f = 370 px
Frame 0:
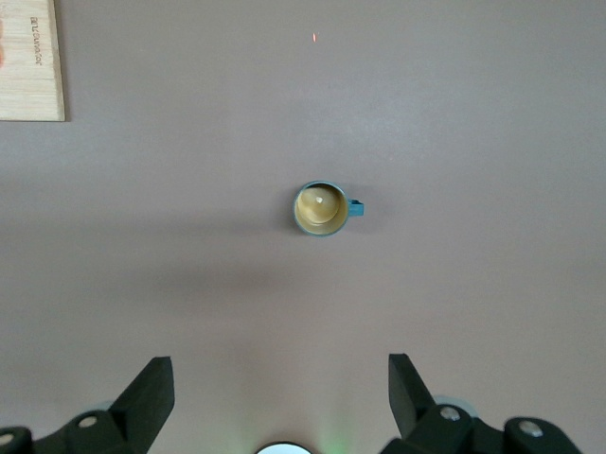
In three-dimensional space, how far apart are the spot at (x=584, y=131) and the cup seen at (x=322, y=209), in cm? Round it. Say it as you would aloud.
Forty-five centimetres
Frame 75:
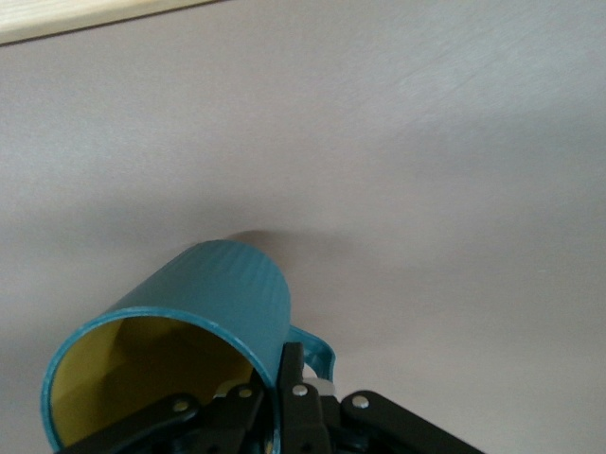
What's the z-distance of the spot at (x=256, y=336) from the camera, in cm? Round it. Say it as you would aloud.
Thirteen centimetres
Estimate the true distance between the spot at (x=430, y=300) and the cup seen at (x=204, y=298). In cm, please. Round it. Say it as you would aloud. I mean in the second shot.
Sixteen centimetres
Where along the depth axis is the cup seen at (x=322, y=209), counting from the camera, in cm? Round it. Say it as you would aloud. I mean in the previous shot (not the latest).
Sixty-three centimetres
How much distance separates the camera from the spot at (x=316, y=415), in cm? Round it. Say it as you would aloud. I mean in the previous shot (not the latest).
Seventy centimetres
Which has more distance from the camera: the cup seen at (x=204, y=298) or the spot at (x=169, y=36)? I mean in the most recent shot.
The spot at (x=169, y=36)
